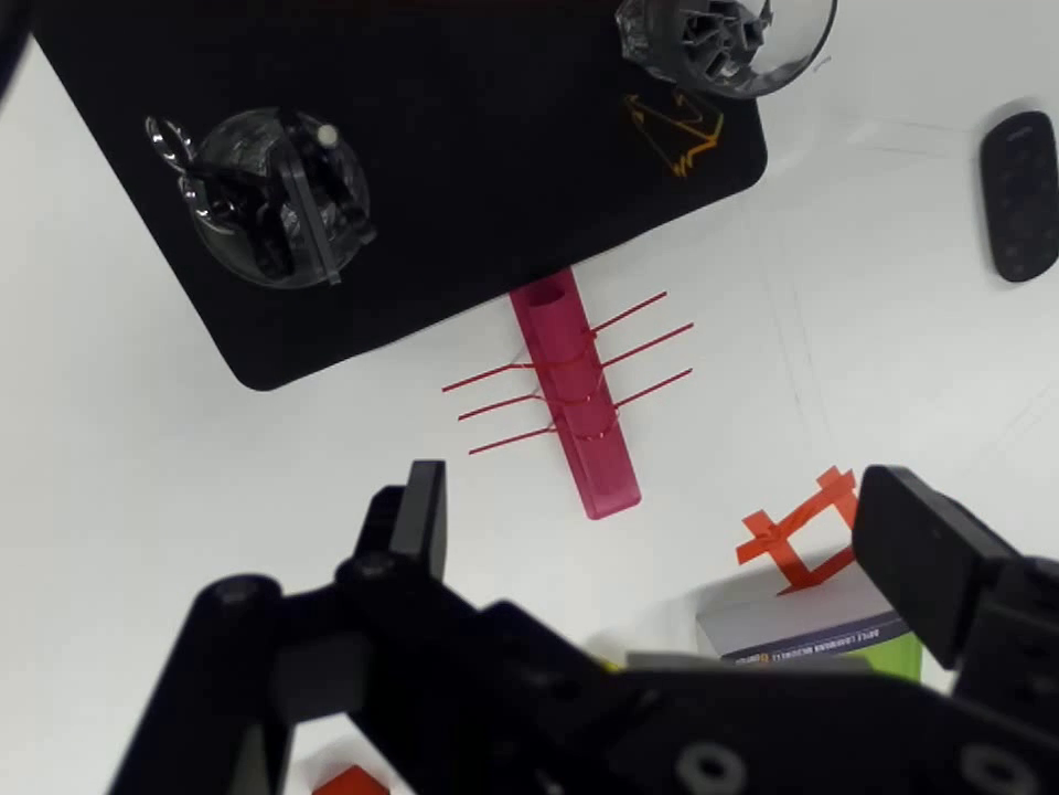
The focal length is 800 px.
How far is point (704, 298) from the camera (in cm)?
55.1
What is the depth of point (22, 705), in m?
0.591
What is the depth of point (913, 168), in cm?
53.7
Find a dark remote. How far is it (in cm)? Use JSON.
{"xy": [1019, 145], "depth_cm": 53.5}
